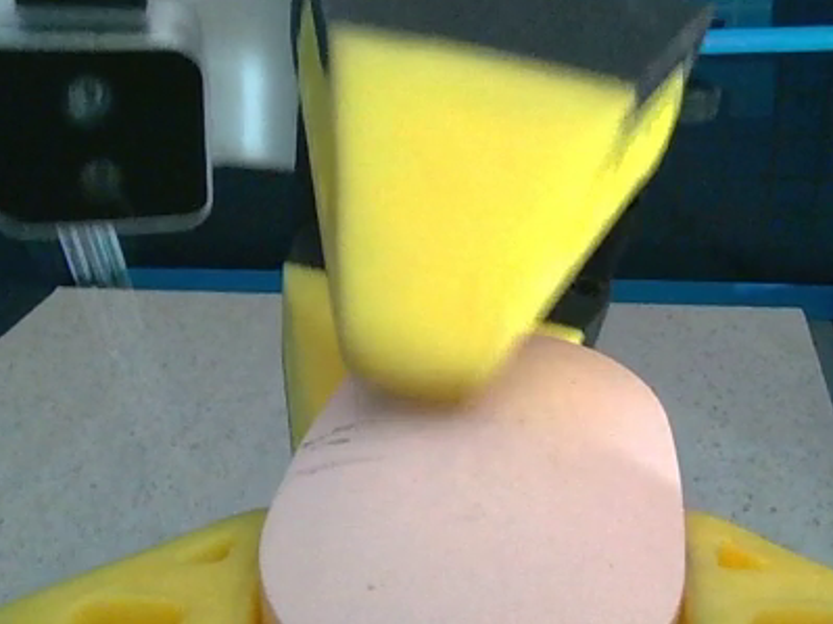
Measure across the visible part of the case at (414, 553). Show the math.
Physical span ≈ 3.7 cm
Endpoints: (259, 553), (683, 553)
Span in the image = 683 - 259 = 424 px
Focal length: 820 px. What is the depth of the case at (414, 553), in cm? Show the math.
Distance = focal length * physical span / span in the image = 820 * 3.7 / 424 = 7.2 cm
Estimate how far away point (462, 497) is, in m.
0.074
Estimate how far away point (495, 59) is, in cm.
8.7
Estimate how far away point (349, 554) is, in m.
0.069
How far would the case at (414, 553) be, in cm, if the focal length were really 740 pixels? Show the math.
Distance = focal length * physical span / span in the image = 740 * 3.7 / 424 = 6.5 cm
